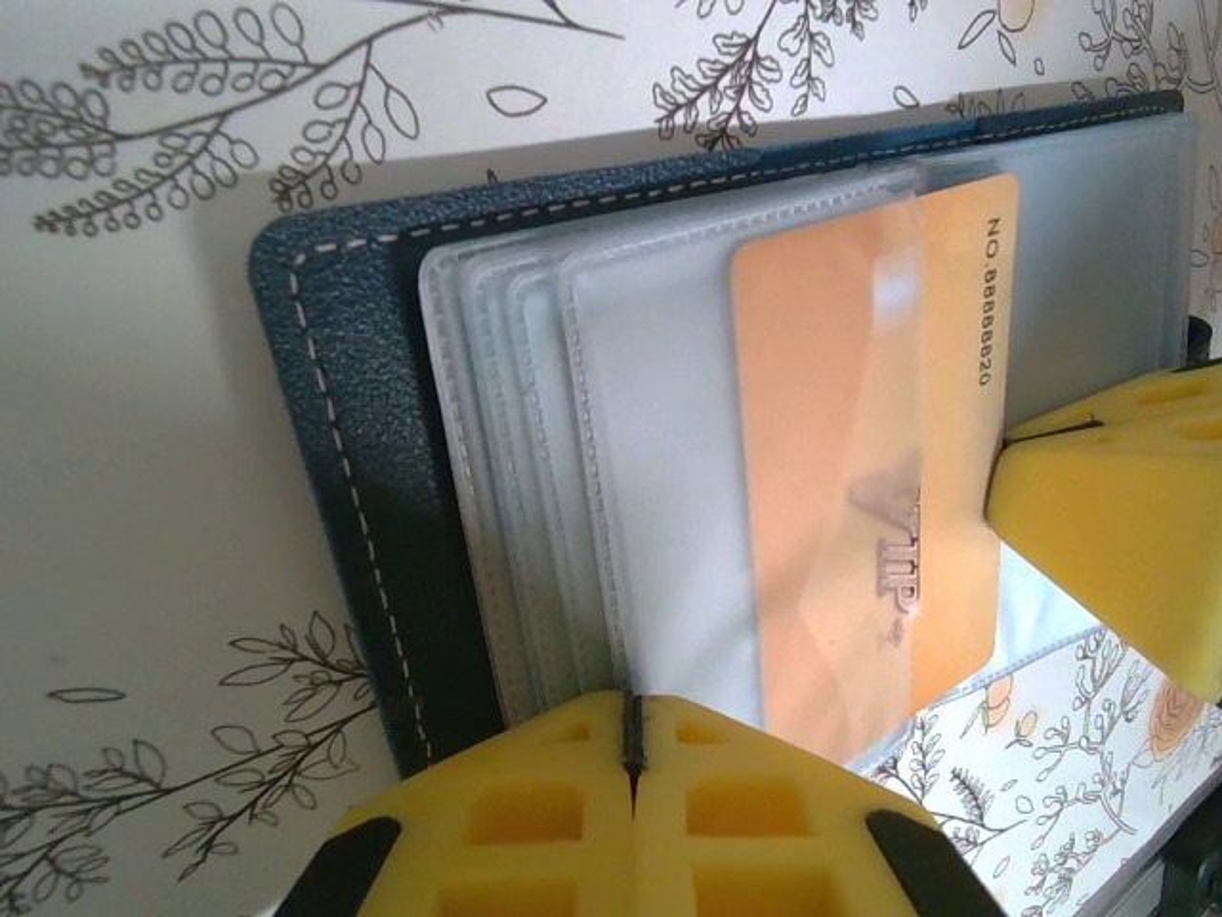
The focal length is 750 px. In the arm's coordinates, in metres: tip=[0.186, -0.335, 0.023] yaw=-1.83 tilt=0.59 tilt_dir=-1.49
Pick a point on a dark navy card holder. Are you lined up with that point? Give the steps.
Dark navy card holder: at (354, 478)
Where the gripper would land: (590, 693)
Error right in the picture ≈ -0.030 m
Error up in the picture ≈ 0.038 m
Picture right, in the arm's axes = (cos(yaw), sin(yaw)) = (cos(-1.83), sin(-1.83)) = (-0.256, -0.967)
Picture up, in the arm's axes = (-sin(yaw), cos(yaw)) = (0.967, -0.256)
Move = error right × picture right + error up × picture up = -0.030 × (-0.256, -0.967) + 0.038 × (0.967, -0.256) = (0.044, 0.019) m
Goal = tip + move = (0.186, -0.335) + (0.044, 0.019) = (0.230, -0.316) m
Length of the move = √(0.044² + 0.019²) = 0.048 m
Lined up (within 0.02 m)? 0.048 ≥ 0.02, so no
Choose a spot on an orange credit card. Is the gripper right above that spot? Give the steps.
Orange credit card: at (869, 497)
Where the gripper would land: (590, 693)
Error right in the picture ≈ 0.039 m
Error up in the picture ≈ 0.025 m
Picture right, in the arm's axes = (cos(yaw), sin(yaw)) = (cos(-1.83), sin(-1.83)) = (-0.256, -0.967)
Picture up, in the arm's axes = (-sin(yaw), cos(yaw)) = (0.967, -0.256)
Move = error right × picture right + error up × picture up = 0.039 × (-0.256, -0.967) + 0.025 × (0.967, -0.256) = (0.014, -0.044) m
Goal = tip + move = (0.186, -0.335) + (0.014, -0.044) = (0.200, -0.379) m
Length of the move = √(0.014² + (-0.044)²) = 0.046 m
Lined up (within 0.02 m)? 0.046 ≥ 0.02, so no
